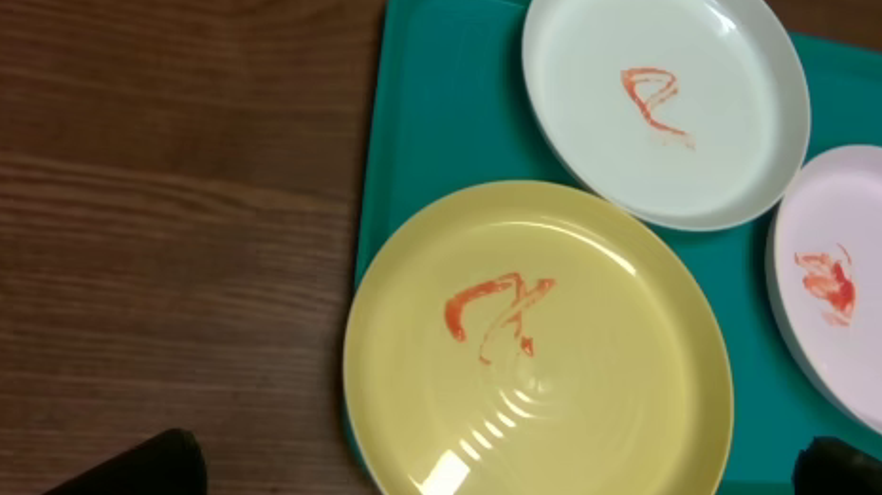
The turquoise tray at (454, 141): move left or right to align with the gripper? right
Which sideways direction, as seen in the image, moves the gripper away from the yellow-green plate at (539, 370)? left
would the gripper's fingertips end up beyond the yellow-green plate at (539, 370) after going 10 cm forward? no
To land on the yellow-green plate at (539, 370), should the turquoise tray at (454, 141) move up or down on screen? down
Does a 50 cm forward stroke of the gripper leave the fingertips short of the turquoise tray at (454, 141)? no
